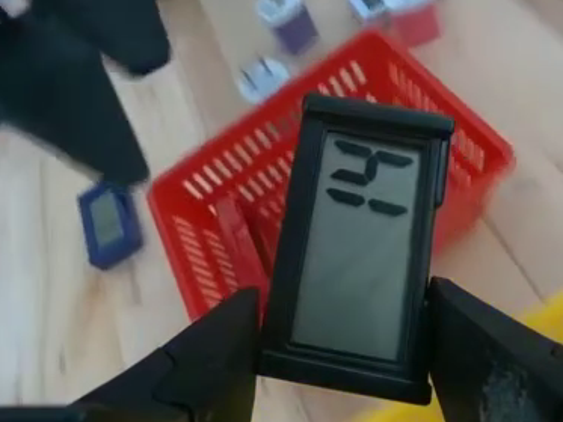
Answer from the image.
[request] The length of the small black clock seen at (356, 247) is what? Reply in plain English.
[reply] It measures roughly 0.061 m.
[request] At what distance from the camera does the small black clock seen at (356, 247) appear? Reply in plain English.
[reply] Close to 0.104 m.
[request] Give your best guess for how wide the small black clock seen at (356, 247) is. Reply in plain English.
[reply] Maybe 0.032 m.
